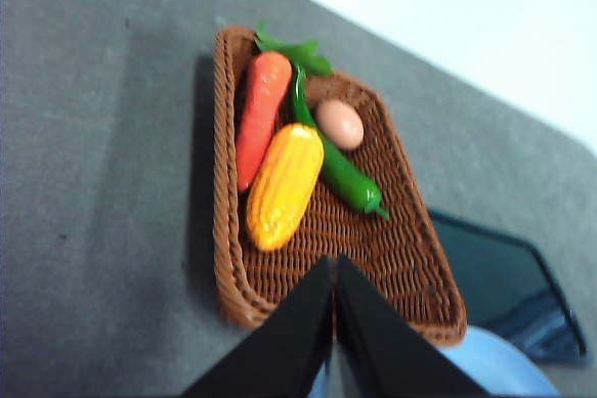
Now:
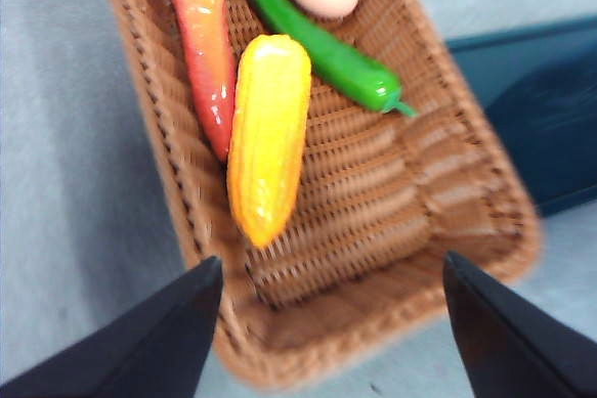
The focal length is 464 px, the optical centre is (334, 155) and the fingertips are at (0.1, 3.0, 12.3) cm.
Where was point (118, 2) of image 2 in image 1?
[222, 61]
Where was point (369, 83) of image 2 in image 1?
[359, 185]
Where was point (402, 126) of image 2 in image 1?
[372, 231]
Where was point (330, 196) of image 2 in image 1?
[309, 254]
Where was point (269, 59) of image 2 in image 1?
[300, 137]
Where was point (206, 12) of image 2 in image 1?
[269, 96]
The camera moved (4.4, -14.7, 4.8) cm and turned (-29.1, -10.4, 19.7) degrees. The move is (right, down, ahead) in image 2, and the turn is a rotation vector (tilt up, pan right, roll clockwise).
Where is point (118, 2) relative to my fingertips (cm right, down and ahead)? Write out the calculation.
Match in image 1: (222, 61)
Lens distortion: small
Corrected for the turn = (222, 61) rotated by (29.1, 10.4, -19.7) degrees = (215, -182)
Disparity in y = -182 - 2 = -184 px
Pixels from centre = -182 - 155 = -337 px
Depth = (focal length * move down - pixels from centre * move ahead) / disparity = (464 * (-14.7) - (-337) * 4.8) / (-184) = (-6820.8 - (-1617.6)) / (-184) = -5203.2 / (-184) = 28.3 cm
Right of the camera ≈ -13.1 cm
Down from the camera ≈ -9.2 cm
Offset = (right, down, depth) - fingertips = (-13.1, -9.2, 28.3) - (0.1, 3.0, 12.3) = (-13.2, -12.2, 16.0) cm
Would the fingertips close on that exact spot? no
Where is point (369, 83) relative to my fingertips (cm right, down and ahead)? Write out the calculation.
Match in image 1: (359, 185)
Lens distortion: small
Corrected for the turn = (359, 185) rotated by (29.1, 10.4, -19.7) degrees = (418, -92)
Disparity in y = -92 - 83 = -175 px
Pixels from centre = -92 - 155 = -247 px
Depth = (focal length * move down - pixels from centre * move ahead) / disparity = (464 * (-14.7) - (-247) * 4.8) / (-175) = (-6820.8 - (-1185.6)) / (-175) = -5635.2 / (-175) = 32.2 cm
Right of the camera = (x - centre x) * depth / focal length = (369 - 334) * 32.2 / 464 = 2.4 cm
Down from the camera = (y - centre y) * depth / focal length = (83 - 155) * 32.2 / 464 = -5.0 cm
Offset = (right, down, depth) - fingertips = (2.4, -5.0, 32.2) - (0.1, 3.0, 12.3) = (2.3, -8.0, 19.9) cm
Would the fingertips close on that exact spot? no
